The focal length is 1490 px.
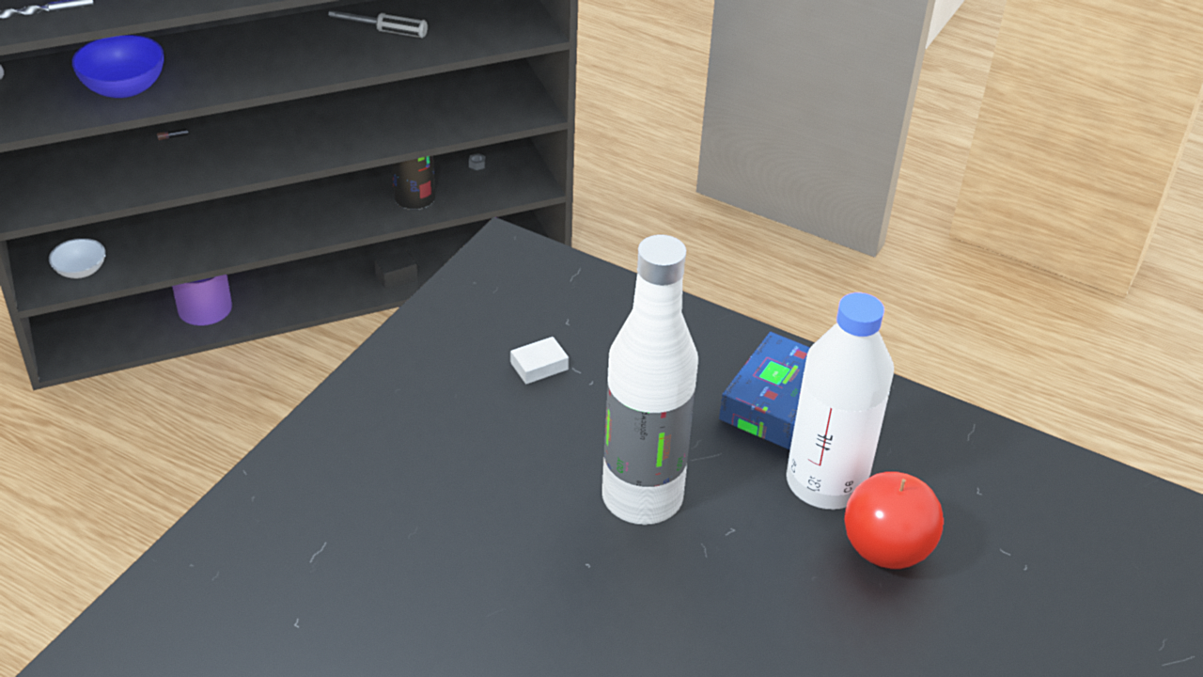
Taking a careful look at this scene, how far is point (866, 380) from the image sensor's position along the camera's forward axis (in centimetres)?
101.0

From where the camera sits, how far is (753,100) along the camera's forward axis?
2.528 m

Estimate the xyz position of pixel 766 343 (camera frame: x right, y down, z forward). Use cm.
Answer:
(13.1, 0.4, 118.0)

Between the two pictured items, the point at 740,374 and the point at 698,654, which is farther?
the point at 740,374

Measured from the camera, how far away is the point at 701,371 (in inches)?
47.06

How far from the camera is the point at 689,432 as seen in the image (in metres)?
1.039

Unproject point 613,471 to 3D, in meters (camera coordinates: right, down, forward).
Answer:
(0.008, 0.094, 1.055)

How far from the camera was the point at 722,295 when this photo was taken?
98.79 inches

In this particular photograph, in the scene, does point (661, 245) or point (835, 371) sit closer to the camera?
point (661, 245)

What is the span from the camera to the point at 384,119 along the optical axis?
232.8 centimetres

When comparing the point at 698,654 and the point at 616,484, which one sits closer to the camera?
the point at 698,654

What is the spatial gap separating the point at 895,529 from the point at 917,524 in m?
0.016

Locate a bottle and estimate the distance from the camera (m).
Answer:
(841, 406), 1.022 m

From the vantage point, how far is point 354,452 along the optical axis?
3.666 ft

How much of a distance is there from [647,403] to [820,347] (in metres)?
0.130

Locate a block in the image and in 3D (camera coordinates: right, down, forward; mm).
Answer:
(539, 360), at (-49, 18, 1177)

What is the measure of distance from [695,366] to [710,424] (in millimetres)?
165

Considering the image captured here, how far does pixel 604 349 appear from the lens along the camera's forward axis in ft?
3.973

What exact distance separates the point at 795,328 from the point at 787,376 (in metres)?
1.314
